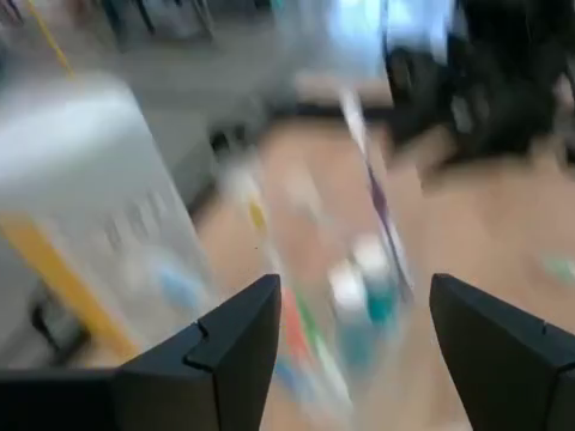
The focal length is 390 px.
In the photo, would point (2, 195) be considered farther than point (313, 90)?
No

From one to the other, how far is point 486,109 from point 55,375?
0.28 meters

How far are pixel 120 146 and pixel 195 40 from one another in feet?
14.56

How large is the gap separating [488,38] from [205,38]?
4393 millimetres

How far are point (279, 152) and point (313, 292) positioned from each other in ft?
0.90

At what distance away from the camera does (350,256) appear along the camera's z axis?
0.40 meters

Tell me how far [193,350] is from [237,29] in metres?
4.63

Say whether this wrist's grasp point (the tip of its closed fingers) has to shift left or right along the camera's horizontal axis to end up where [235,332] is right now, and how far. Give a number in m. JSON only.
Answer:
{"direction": "left", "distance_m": 0.028}

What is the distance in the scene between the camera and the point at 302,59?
10.732 feet

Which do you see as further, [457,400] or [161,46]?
[161,46]

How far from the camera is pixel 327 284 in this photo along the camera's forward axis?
0.38 metres

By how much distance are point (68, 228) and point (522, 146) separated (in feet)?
0.92

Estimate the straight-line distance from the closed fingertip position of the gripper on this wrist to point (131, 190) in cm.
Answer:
17.3

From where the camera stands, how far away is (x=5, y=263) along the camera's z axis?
1.92 m

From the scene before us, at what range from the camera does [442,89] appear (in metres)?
0.27

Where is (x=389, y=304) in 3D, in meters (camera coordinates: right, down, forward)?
(0.094, 0.081, 0.346)

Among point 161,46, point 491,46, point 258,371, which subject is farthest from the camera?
point 161,46

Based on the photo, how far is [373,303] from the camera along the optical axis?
0.35 meters

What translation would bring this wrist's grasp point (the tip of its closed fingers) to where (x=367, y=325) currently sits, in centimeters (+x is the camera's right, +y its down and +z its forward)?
(5.2, 7.6, 22.8)

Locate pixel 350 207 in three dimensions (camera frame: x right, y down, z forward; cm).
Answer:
(7.6, -0.9, 46.2)

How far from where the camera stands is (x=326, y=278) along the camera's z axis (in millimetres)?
385

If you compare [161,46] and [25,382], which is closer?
[25,382]

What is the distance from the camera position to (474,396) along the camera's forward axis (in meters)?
0.08

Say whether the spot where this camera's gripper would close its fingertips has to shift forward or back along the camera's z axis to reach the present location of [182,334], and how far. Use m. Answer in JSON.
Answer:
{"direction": "back", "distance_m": 0.037}

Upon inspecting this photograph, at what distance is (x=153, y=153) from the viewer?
0.26 meters

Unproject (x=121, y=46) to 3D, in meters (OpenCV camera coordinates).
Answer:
(-1.849, -1.899, 4.496)

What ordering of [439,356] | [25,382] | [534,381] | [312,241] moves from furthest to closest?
[312,241] > [439,356] > [534,381] > [25,382]
